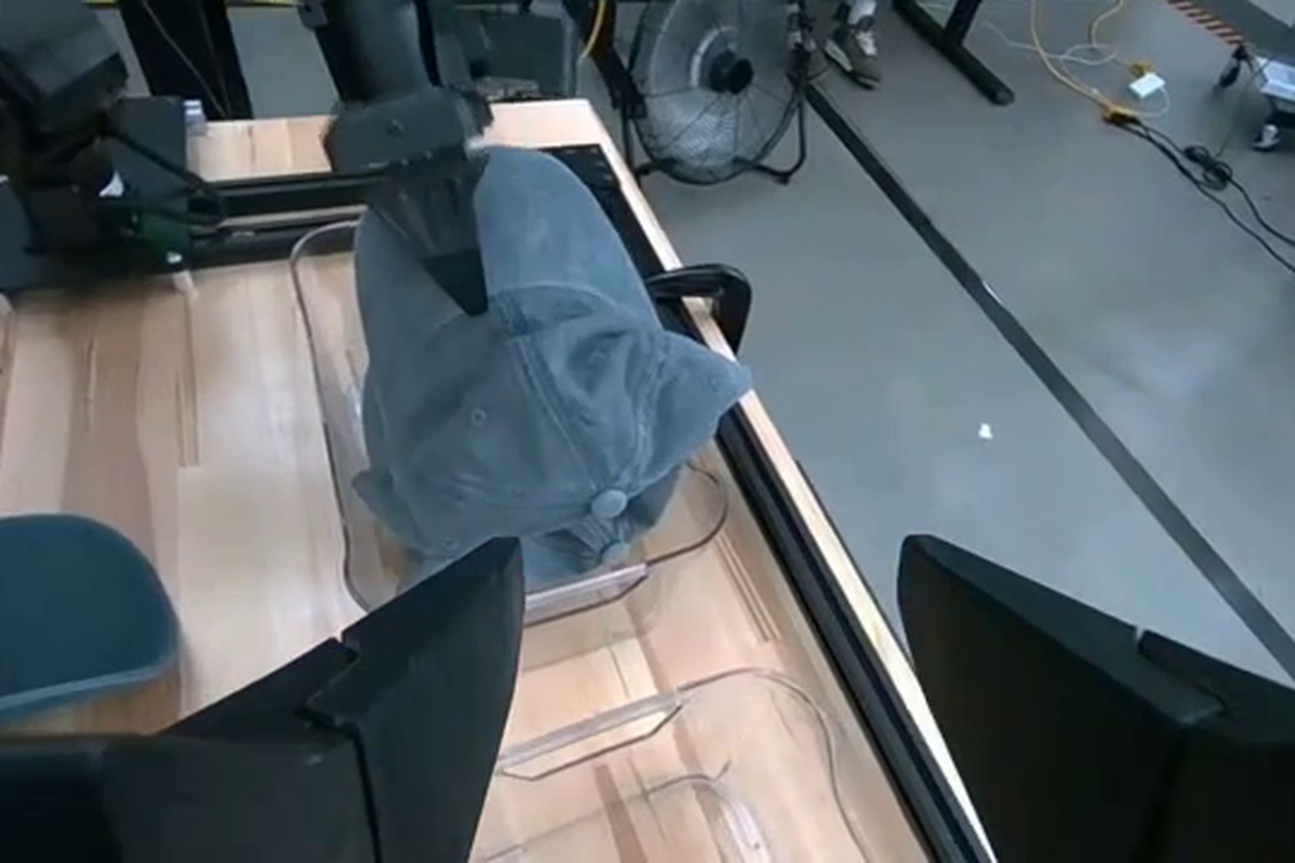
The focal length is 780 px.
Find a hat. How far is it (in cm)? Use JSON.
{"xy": [545, 403], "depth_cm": 34.3}
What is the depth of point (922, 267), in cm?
209.9
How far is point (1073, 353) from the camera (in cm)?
195.7
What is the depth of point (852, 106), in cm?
261.8
